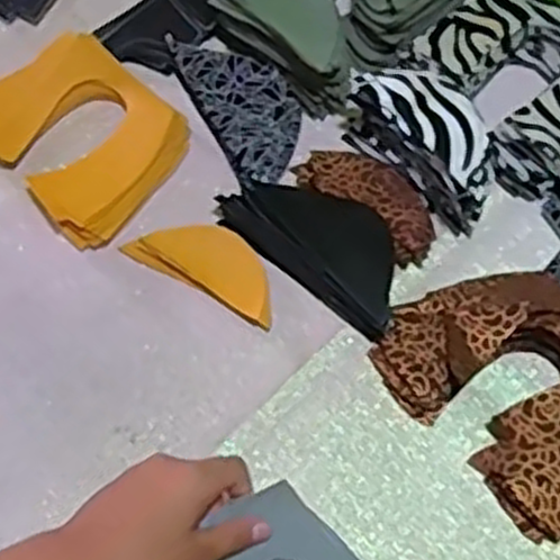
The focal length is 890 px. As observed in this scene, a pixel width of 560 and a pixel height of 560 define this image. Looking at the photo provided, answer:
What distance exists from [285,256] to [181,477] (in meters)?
0.196

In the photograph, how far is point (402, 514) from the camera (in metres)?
0.591

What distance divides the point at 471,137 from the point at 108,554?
1.185 feet

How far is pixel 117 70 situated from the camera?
71.3 centimetres

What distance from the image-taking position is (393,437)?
0.608m

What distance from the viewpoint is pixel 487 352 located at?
604 millimetres

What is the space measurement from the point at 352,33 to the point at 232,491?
0.413 m

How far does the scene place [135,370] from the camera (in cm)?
64.0

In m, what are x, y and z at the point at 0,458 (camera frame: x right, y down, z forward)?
(-0.185, 0.118, 0.606)

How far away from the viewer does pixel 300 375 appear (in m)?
0.632

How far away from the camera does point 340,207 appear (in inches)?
26.12

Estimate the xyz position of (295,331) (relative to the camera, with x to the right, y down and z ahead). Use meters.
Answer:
(0.011, 0.037, 0.649)

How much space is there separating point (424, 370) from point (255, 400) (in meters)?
0.120

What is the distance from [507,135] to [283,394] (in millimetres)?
266

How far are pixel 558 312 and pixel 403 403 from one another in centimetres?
12.4

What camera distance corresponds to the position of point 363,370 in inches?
24.71

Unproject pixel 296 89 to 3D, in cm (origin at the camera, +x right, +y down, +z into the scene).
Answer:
(1.3, -15.6, 72.0)

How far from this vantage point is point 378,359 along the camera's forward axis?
62.1 centimetres
